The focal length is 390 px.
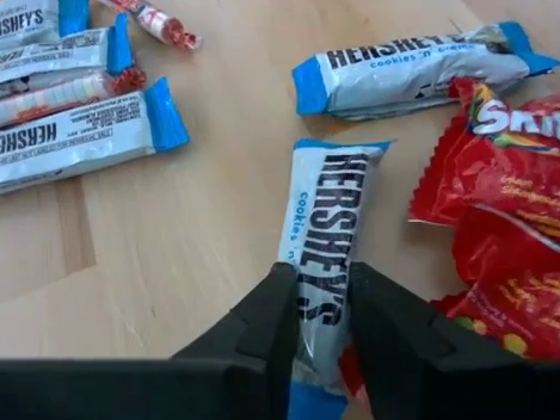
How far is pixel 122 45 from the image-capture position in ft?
0.545

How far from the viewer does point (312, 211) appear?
113 mm

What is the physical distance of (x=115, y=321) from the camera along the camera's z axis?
12.2 centimetres

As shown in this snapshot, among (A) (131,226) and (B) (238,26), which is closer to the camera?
(A) (131,226)

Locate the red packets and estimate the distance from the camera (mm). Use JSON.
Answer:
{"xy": [552, 220], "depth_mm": 107}

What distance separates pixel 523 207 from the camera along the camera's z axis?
109 mm

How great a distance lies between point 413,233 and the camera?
0.124m

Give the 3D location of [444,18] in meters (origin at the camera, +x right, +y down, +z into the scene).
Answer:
(0.071, -0.083, 0.165)

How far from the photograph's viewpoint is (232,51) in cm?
17.0

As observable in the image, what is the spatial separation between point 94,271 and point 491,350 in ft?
0.391

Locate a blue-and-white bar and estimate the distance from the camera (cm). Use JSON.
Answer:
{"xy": [324, 236], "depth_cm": 10.9}

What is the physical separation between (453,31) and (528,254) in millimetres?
104

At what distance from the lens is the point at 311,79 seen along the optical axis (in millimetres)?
146

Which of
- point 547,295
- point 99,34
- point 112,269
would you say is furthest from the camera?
point 99,34

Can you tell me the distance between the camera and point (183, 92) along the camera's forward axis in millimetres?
162

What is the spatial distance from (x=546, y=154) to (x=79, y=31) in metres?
0.194

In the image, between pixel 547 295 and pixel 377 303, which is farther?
pixel 547 295

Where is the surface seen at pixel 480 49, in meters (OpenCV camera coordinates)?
(0.072, -0.057, 0.135)

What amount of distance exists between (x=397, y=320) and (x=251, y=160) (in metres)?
0.089
